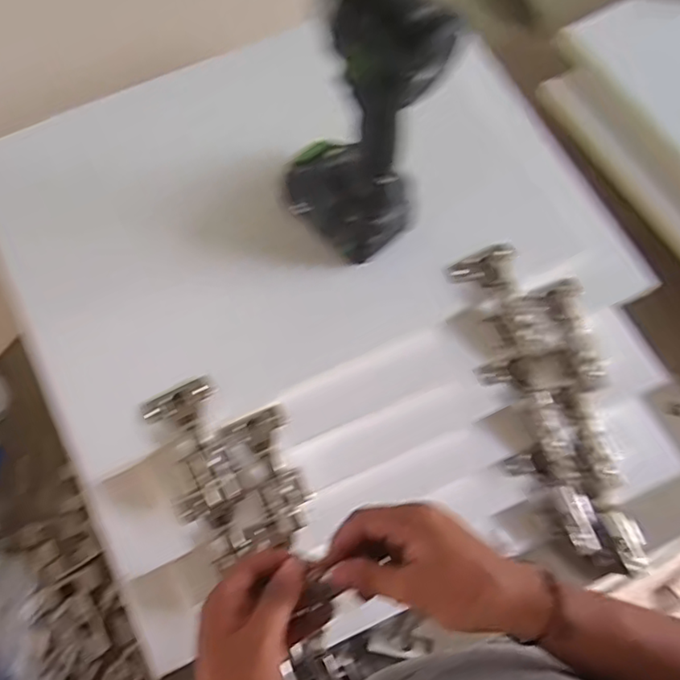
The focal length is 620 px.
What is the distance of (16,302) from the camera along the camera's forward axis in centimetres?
56.8

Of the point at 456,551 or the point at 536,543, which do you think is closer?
the point at 456,551

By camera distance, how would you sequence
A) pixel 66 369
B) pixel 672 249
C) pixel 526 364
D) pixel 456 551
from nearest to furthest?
1. pixel 456 551
2. pixel 66 369
3. pixel 526 364
4. pixel 672 249

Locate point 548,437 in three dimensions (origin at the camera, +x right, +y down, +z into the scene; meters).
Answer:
(0.197, 0.096, 0.616)

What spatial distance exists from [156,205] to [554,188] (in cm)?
39.8

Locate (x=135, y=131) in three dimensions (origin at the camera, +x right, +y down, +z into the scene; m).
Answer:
(-0.203, -0.203, 0.615)

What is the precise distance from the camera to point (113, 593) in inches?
21.65

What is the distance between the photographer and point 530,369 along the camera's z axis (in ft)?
2.081

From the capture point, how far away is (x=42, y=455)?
0.599 meters

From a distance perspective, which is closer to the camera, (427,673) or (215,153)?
(427,673)

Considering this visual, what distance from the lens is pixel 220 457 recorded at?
53.5cm

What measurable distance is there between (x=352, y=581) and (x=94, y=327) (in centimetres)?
37.0

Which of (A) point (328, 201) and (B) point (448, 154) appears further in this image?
(B) point (448, 154)

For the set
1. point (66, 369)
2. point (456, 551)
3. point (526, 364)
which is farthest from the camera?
point (526, 364)

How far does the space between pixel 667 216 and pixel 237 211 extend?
478 millimetres

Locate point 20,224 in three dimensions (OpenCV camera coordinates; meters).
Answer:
(-0.305, -0.110, 0.572)

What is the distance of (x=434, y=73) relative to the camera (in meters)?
0.457

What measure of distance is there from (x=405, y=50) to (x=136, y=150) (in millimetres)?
306

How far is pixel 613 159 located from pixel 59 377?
2.169 feet

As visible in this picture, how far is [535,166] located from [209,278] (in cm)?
34.6

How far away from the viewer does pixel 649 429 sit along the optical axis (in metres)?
0.674

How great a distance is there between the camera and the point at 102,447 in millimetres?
556

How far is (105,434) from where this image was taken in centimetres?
56.3
